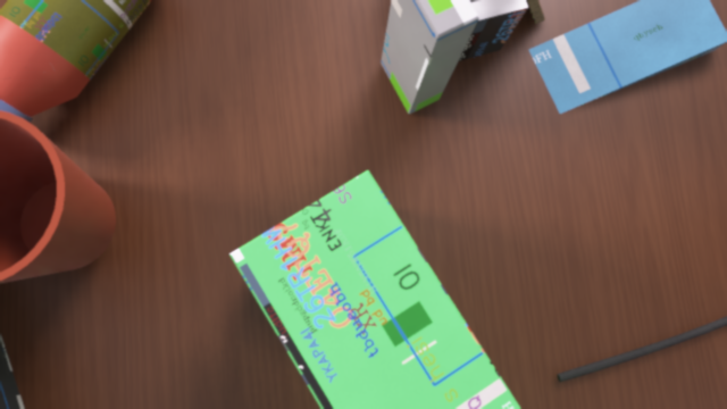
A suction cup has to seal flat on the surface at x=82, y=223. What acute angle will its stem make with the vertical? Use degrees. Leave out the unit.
82
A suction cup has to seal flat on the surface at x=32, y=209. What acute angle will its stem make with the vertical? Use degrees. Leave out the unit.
1
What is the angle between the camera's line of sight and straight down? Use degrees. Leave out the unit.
9
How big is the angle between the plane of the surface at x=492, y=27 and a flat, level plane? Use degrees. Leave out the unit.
90
